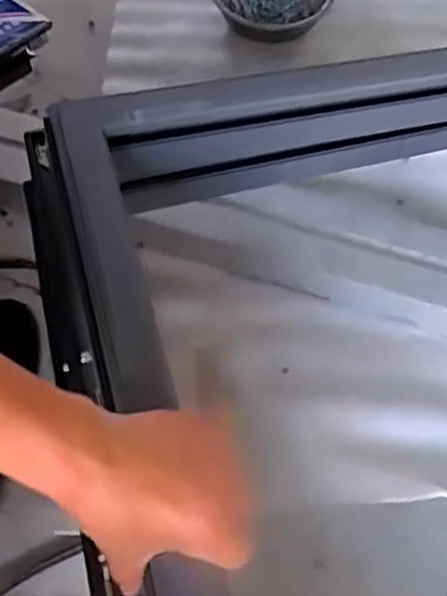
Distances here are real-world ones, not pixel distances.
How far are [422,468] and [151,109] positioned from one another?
1.335 ft

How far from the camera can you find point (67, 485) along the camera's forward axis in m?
0.371

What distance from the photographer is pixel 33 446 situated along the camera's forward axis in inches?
14.17

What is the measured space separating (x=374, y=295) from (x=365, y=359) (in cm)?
7.8

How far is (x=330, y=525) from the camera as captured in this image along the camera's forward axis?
0.663 m

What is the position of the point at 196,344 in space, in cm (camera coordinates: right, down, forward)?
(-2.7, 4.6, 71.6)

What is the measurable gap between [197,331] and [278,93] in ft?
0.843

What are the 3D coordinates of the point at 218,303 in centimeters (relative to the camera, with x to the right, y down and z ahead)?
(-0.6, 0.5, 76.8)

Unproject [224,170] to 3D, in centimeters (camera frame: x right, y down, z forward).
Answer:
(0.1, -13.4, 72.1)

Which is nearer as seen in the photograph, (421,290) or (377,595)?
(377,595)

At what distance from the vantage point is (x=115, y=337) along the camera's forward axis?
0.569m

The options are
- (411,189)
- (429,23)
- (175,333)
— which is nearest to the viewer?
(175,333)

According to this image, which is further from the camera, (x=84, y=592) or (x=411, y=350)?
(x=411, y=350)

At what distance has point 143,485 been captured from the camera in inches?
15.34

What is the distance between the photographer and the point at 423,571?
658 mm

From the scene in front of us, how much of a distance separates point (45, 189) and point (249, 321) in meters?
0.254

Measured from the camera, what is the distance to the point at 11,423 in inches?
13.94

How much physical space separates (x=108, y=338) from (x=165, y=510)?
203mm

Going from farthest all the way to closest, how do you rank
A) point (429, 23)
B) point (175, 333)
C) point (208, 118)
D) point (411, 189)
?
point (429, 23)
point (411, 189)
point (175, 333)
point (208, 118)

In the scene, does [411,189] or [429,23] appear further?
[429,23]

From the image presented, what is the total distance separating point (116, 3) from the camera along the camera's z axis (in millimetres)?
1035

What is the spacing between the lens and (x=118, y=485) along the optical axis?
382 mm

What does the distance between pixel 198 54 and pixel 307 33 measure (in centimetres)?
16.4
